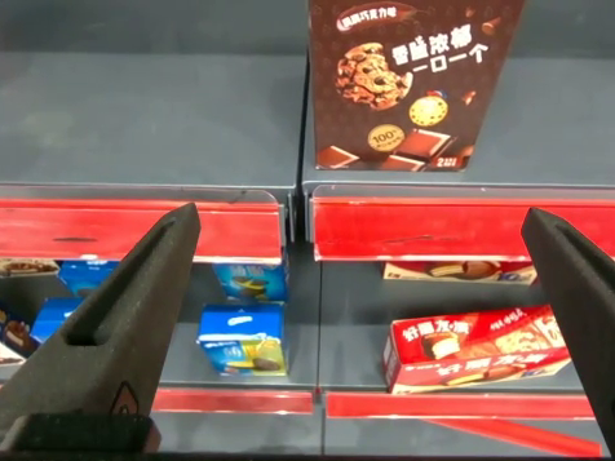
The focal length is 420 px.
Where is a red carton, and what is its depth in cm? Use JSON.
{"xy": [455, 350], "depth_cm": 49.2}
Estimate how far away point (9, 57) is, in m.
0.334
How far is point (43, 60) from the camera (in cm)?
33.4
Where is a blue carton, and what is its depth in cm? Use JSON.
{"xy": [242, 328], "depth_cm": 49.1}
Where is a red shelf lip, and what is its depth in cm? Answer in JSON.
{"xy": [552, 407], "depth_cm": 56.5}
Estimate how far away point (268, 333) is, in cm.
48.8
